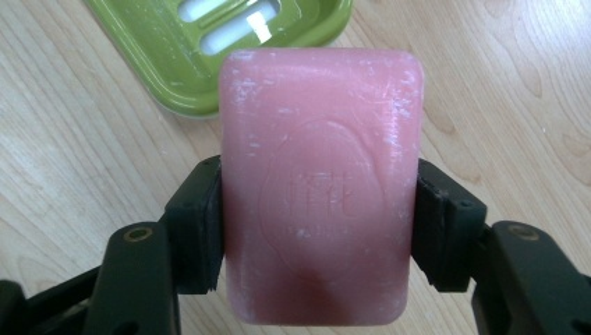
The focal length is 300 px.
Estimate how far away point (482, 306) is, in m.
0.065
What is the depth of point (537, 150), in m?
0.167
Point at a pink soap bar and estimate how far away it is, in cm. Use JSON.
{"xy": [321, 182], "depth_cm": 7.2}
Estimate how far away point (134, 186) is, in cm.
14.8
